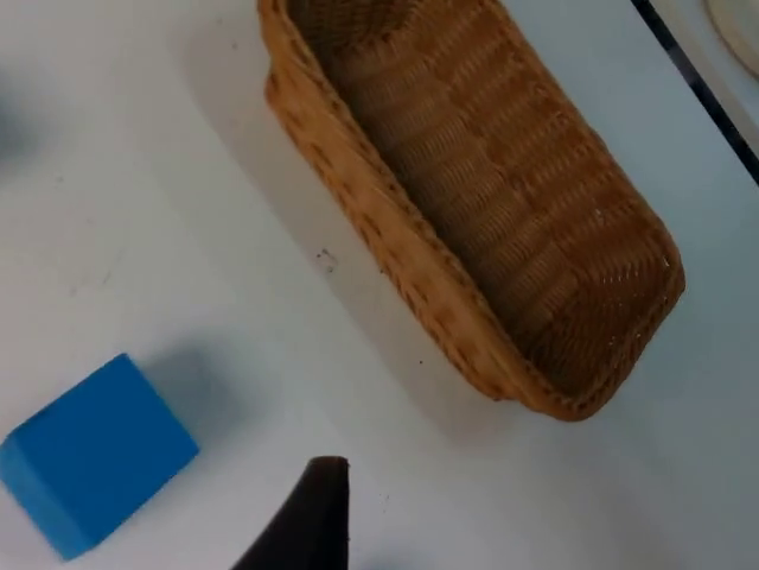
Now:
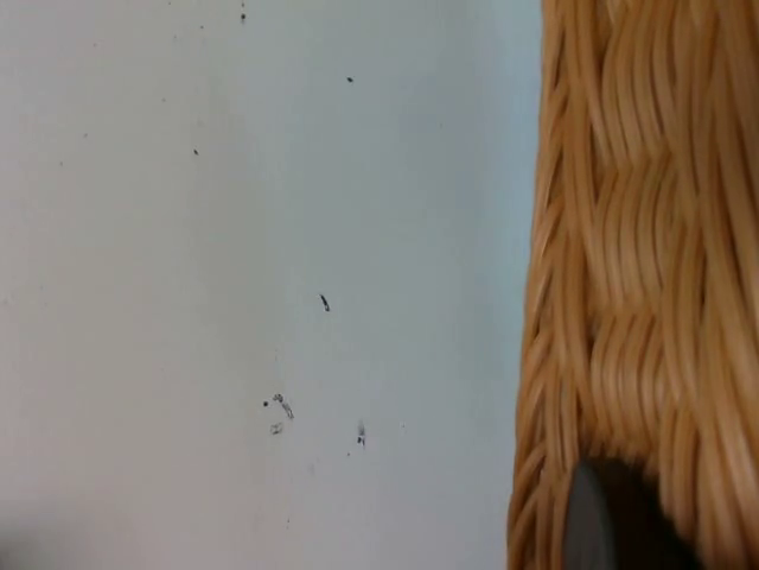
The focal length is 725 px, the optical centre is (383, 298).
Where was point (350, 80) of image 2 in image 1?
hidden
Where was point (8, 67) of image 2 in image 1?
[117, 98]
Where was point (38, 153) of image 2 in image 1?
[148, 140]
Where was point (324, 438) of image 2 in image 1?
[361, 276]
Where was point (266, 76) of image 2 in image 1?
[252, 76]
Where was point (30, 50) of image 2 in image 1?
[124, 87]
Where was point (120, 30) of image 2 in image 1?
[166, 67]
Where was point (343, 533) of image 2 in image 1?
[393, 330]
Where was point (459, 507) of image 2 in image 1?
hidden
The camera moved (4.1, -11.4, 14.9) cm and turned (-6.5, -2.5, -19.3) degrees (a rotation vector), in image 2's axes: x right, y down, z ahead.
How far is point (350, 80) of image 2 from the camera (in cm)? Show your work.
Match in image 1: hidden, so can't triangulate
Depth by eye: about 29.8 cm
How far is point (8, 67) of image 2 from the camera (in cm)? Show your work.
Match in image 1: (117, 98)
Lens distortion: small
Corrected for the turn = (117, 98) rotated by (6.5, 2.5, 19.3) degrees = (238, -64)
Parallax in x = 238 - 8 = 230 px
Pixels from centre = 238 - 383 = -145 px
Depth = (focal length * move right - pixels from centre * move ahead) / parallax = (725 * 4.1 - (-145) * 14.9) / 230 = (2972.5 - (-2160.5)) / 230 = 5133 / 230 = 22.3 cm
